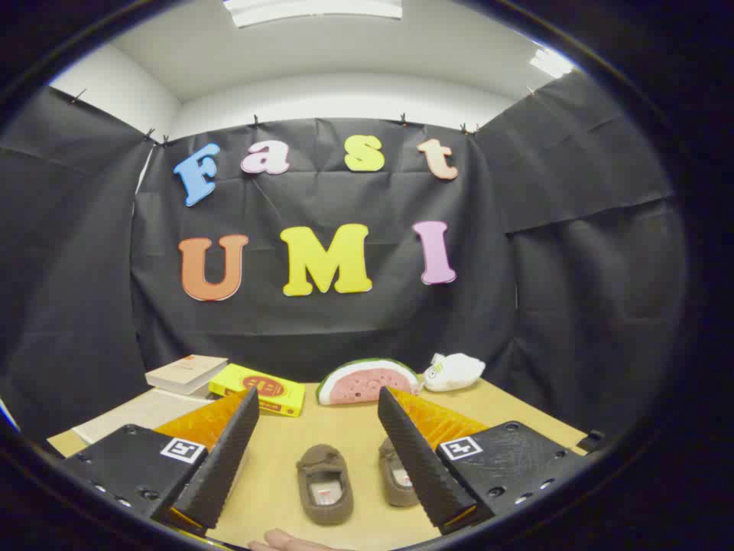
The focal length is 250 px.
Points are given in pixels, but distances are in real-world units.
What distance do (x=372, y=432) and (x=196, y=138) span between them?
1.722 meters

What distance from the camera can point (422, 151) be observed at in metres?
1.096

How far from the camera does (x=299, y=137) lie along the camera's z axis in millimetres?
1024

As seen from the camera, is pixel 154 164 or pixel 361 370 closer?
pixel 361 370

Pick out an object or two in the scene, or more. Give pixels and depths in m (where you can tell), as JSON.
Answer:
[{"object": "wooden table", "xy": [287, 474]}, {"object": "book", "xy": [185, 373], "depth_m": 0.505}, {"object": "yellow box", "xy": [264, 386], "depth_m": 0.573}, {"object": "small white soft toy", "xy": [453, 371], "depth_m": 0.645}, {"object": "watermelon-slice toy", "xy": [366, 381], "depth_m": 0.617}]

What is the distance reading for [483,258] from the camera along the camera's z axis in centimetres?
102.6

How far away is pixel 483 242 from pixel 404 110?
981mm

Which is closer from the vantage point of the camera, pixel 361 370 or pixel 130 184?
pixel 361 370

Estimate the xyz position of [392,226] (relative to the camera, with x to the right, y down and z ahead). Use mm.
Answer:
(113, -235, 1028)

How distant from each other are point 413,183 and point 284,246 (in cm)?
66.9

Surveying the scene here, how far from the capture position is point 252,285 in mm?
922

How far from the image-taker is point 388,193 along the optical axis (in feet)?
3.441

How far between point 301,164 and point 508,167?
101.3 centimetres

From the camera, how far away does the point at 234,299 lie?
90.0 cm

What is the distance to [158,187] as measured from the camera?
877 millimetres

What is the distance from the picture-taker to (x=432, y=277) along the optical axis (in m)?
1.014

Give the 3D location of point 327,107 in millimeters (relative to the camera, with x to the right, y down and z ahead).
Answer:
(-167, -1103, 1076)

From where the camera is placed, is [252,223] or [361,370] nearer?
[361,370]
